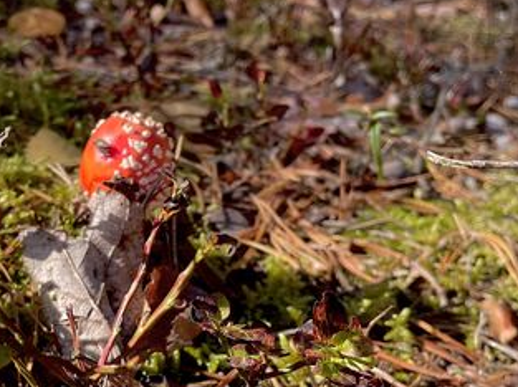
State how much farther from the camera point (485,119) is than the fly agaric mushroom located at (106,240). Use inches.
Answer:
Approximately 7.1 inches.
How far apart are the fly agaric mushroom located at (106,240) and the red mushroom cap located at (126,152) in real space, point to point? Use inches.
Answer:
Approximately 1.4 inches.
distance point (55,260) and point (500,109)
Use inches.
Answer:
Approximately 11.2 inches.
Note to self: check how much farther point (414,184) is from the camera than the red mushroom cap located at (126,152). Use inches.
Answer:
Approximately 4.1 inches.
